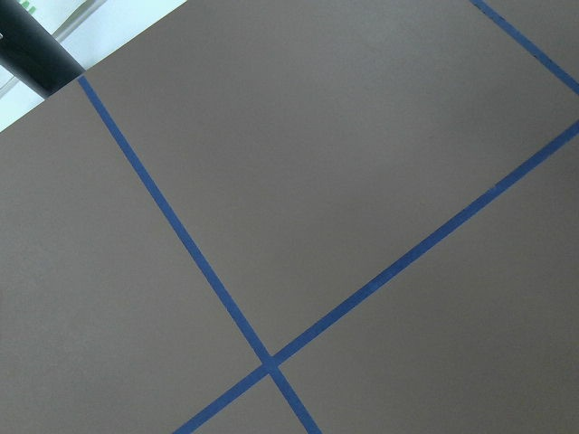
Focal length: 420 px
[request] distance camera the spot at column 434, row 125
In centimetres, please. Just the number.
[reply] 42.5
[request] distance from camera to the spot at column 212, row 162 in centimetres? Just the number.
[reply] 44.9
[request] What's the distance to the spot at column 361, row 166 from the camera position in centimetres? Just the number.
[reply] 42.4
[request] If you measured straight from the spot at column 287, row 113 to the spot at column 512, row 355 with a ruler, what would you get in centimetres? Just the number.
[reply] 31.5
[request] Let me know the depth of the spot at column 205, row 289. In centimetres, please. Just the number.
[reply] 41.3
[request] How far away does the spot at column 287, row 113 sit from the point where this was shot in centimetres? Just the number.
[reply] 45.2
